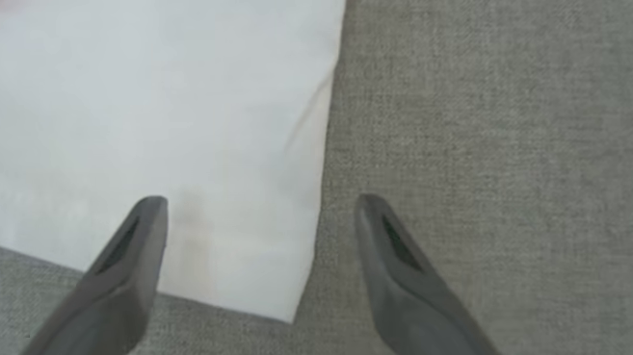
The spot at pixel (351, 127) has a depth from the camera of 12 cm.
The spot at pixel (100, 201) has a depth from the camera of 11 cm.
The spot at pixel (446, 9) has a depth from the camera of 12 cm.
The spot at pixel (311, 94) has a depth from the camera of 11 cm.
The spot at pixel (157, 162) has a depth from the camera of 11 cm.
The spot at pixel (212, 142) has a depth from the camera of 11 cm.
